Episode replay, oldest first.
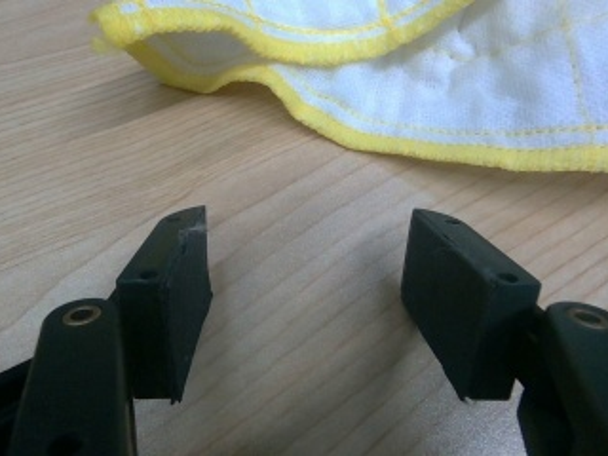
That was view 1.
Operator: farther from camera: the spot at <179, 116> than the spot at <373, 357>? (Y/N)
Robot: Y
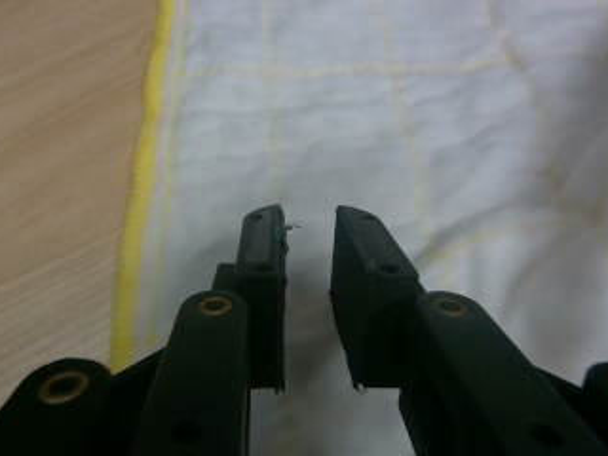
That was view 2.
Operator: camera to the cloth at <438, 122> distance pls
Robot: About 15.1 cm.
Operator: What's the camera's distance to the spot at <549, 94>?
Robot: I'd estimate 15.9 cm.
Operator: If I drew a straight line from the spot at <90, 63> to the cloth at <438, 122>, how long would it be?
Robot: My estimate is 13.6 cm.
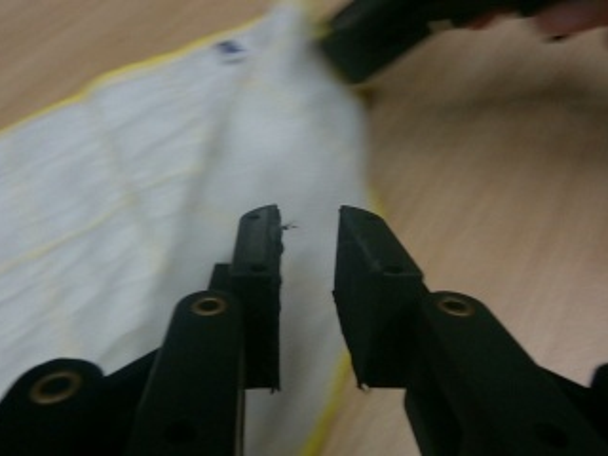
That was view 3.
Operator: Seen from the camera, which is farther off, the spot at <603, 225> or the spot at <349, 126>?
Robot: It's the spot at <349, 126>.
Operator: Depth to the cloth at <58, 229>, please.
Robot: About 18.3 cm.
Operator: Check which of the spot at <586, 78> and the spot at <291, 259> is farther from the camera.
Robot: That's the spot at <586, 78>.
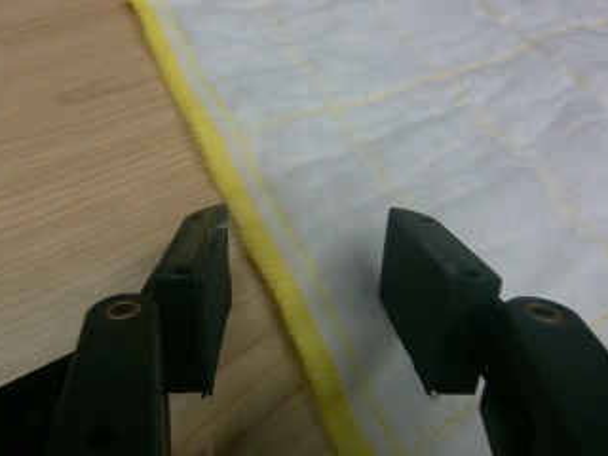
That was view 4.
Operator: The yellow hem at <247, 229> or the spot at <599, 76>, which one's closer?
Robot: Pretty sure it's the yellow hem at <247, 229>.
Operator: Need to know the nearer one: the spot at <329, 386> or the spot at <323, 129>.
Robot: That's the spot at <329, 386>.
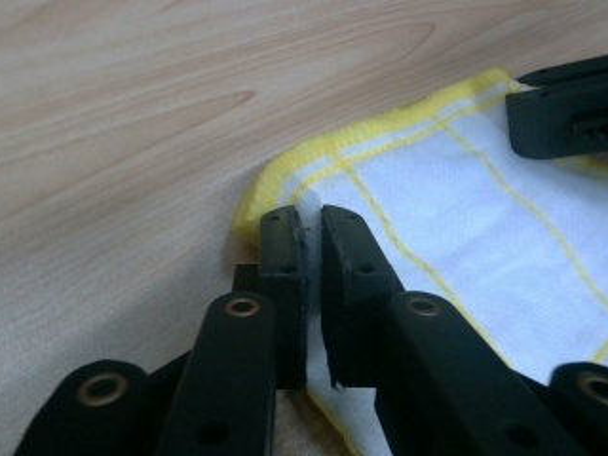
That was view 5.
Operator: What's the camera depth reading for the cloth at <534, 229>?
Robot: Approximately 12.1 cm.
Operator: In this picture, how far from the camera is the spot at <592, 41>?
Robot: Close to 21.7 cm.
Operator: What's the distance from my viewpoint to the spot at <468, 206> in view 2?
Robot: It's 13.7 cm away.
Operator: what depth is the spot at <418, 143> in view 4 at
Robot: Looks like 14.1 cm.
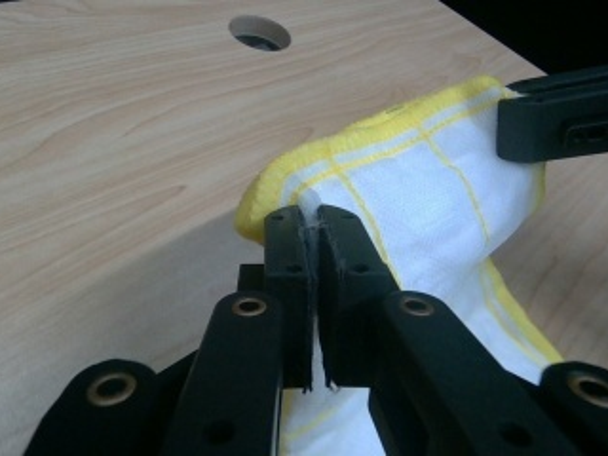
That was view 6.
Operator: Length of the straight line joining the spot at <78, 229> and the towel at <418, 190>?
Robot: The distance is about 14.7 cm.
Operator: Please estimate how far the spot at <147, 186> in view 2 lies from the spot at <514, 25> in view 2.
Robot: Somewhere around 15.9 cm.
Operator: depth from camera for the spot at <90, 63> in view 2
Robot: Its depth is about 15.7 cm.
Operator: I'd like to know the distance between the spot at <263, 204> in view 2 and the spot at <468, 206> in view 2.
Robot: Roughly 6.6 cm in a straight line.
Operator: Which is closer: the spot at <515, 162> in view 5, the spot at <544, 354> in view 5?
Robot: That's the spot at <544, 354> in view 5.
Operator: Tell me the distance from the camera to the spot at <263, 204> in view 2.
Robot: The spot at <263, 204> in view 2 sits about 13.4 cm away.
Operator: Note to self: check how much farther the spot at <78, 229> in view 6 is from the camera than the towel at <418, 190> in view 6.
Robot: The spot at <78, 229> in view 6 sits 5.6 cm further back.
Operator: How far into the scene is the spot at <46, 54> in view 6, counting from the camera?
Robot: Looks like 23.9 cm.
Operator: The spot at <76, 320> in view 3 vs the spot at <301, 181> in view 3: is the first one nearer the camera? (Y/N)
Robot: Y
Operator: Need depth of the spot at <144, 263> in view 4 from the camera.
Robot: 10.8 cm, roughly.
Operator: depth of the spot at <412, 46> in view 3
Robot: Somewhere near 15.6 cm.
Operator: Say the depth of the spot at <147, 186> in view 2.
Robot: The spot at <147, 186> in view 2 sits about 13.4 cm away.
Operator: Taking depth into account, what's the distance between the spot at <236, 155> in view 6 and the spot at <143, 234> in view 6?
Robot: Approximately 7.5 cm.
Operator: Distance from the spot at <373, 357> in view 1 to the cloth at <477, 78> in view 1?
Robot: Just about 9.3 cm.
